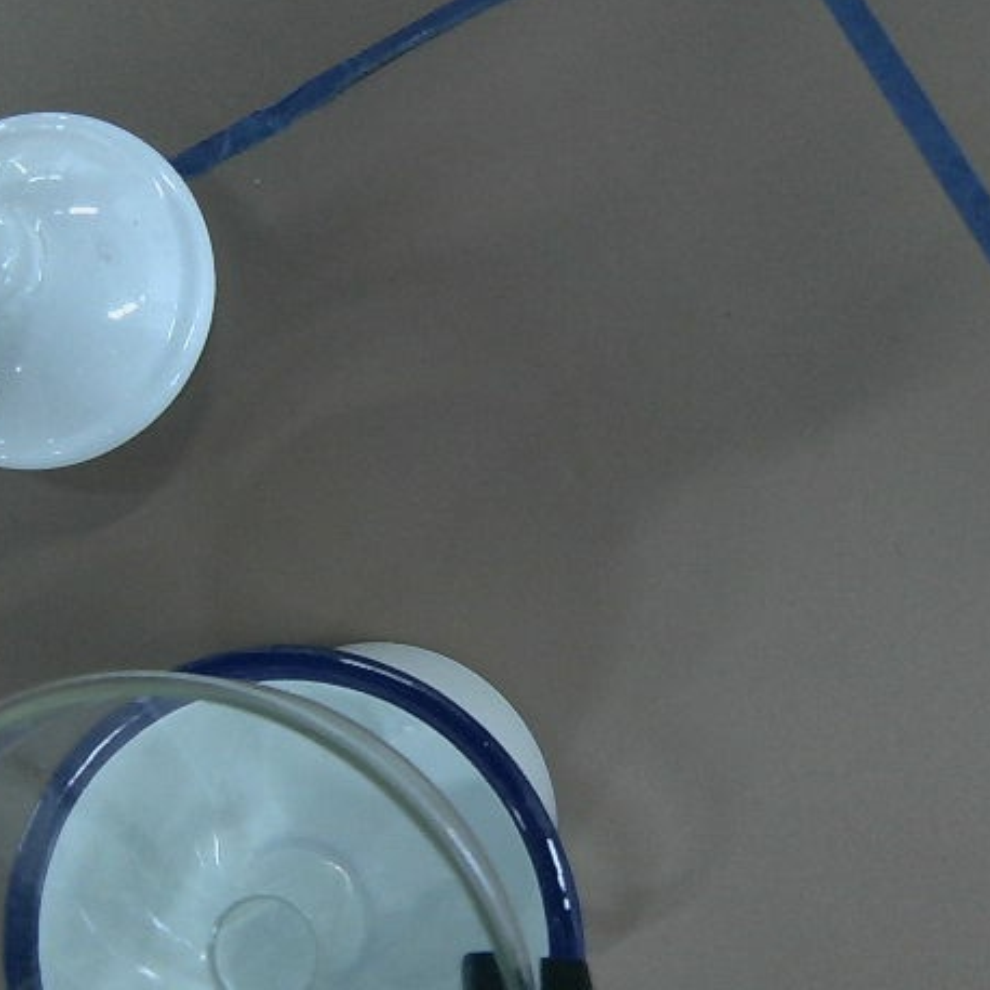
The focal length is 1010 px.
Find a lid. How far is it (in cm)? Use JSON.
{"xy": [44, 271], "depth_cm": 27.2}
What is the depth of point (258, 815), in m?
0.20
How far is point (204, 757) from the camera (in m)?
0.20
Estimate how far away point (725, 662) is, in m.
0.27
